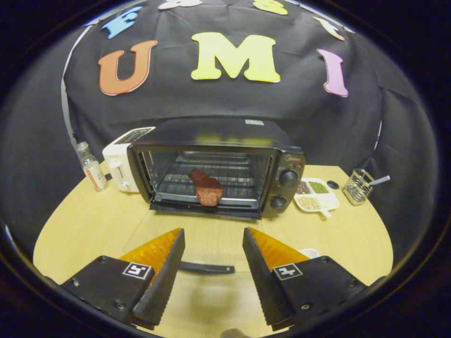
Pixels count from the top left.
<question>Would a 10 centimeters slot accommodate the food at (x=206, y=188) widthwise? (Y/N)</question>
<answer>Y</answer>
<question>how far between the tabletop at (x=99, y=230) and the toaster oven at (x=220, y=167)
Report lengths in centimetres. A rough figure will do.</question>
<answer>It's about 40 centimeters.</answer>
